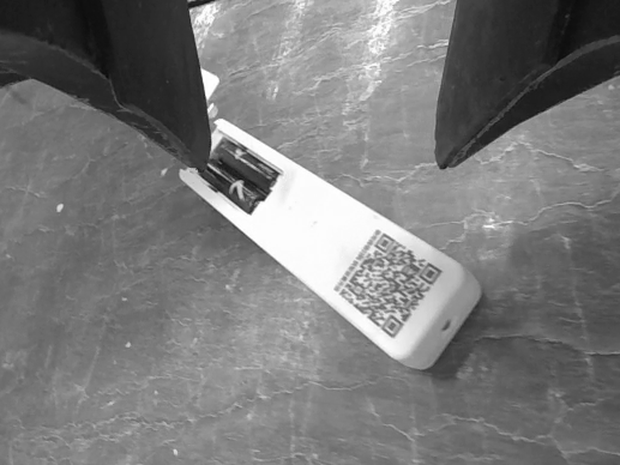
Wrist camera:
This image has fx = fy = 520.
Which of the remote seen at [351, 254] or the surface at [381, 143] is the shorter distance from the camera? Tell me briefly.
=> The closer one is the remote seen at [351, 254].
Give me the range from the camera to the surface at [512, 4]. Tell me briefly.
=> It's roughly 3.5 in from the lens.
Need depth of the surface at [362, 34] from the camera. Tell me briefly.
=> Maybe 9.6 in.
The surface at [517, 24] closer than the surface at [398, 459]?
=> Yep
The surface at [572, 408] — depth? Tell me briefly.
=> 5.6 in.
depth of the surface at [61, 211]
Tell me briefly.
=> Its depth is about 13.3 in.
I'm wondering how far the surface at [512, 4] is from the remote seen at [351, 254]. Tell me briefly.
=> They're about 4.0 in apart.
